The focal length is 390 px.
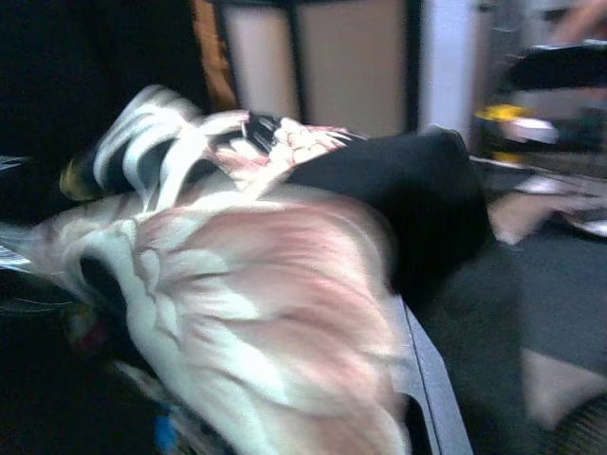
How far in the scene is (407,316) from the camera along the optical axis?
0.078 m

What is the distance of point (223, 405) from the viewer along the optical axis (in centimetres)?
6.3

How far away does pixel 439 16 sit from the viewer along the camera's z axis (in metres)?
0.958

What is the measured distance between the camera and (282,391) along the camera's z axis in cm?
6.2

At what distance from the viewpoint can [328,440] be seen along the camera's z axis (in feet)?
0.185
